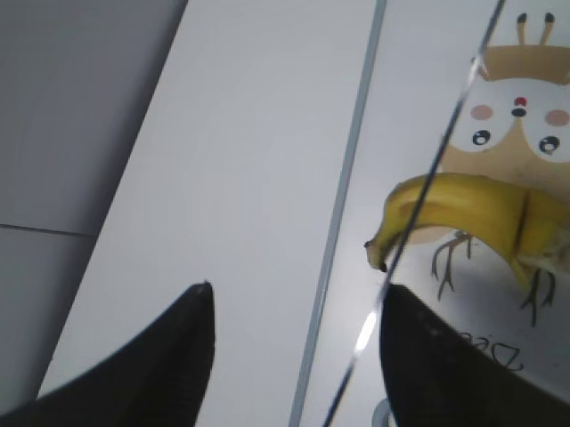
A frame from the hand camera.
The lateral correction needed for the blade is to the right.
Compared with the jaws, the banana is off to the right.
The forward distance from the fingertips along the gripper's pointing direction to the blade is 15.8 centimeters.
